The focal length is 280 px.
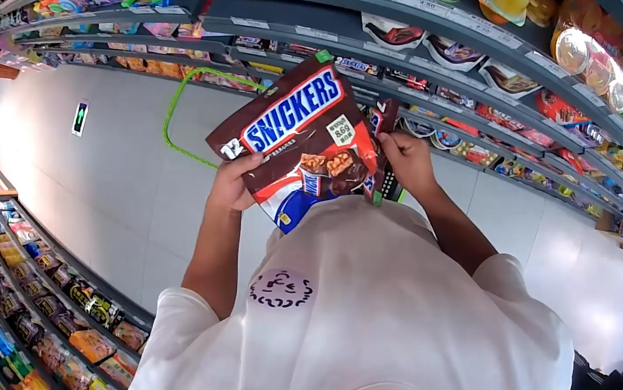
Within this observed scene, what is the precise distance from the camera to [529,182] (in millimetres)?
1105

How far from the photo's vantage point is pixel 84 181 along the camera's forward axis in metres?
1.489

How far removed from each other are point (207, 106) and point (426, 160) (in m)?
1.338

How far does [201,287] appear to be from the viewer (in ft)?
1.298

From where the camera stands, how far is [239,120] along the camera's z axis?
1.192ft

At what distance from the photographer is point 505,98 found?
0.517 metres

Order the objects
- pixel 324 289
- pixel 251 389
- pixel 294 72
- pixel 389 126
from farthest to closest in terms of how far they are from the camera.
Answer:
pixel 389 126
pixel 294 72
pixel 324 289
pixel 251 389

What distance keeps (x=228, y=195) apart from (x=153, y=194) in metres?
1.291

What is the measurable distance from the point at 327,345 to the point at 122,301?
193.1cm

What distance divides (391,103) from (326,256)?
0.277m

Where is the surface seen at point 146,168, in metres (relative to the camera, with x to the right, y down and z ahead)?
(-0.970, -0.142, 1.411)

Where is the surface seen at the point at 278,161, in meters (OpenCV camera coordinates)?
(-0.046, -0.047, 0.384)

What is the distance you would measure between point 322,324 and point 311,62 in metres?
0.343

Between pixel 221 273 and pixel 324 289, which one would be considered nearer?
pixel 324 289

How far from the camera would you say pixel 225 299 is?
15.83 inches

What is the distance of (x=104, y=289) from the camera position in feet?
4.836

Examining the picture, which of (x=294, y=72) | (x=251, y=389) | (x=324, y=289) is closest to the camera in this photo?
(x=251, y=389)

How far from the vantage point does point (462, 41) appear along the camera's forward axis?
43.5 centimetres

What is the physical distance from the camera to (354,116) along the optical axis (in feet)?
1.272

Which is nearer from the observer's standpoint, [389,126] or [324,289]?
[324,289]

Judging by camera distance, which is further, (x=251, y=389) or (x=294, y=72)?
(x=294, y=72)

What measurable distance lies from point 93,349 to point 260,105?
1.629m

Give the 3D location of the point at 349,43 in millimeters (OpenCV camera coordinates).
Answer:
(93, -354, 579)
